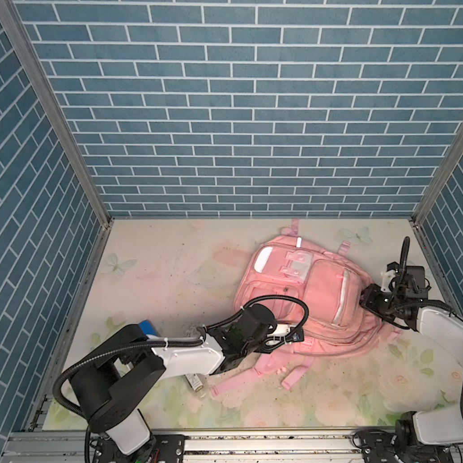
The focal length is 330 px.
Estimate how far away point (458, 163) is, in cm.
105.3
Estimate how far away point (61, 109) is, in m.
0.942
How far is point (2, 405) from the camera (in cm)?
74.8
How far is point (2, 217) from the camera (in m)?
0.747
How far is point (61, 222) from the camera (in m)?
0.993
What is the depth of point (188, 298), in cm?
102.2
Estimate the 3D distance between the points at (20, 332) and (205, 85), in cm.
79.0
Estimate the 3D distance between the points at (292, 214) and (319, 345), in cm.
54.9
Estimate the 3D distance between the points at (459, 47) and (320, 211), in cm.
61.8
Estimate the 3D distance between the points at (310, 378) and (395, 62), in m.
0.849
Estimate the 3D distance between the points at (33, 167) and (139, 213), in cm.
43.7
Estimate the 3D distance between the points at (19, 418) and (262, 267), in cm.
73.1
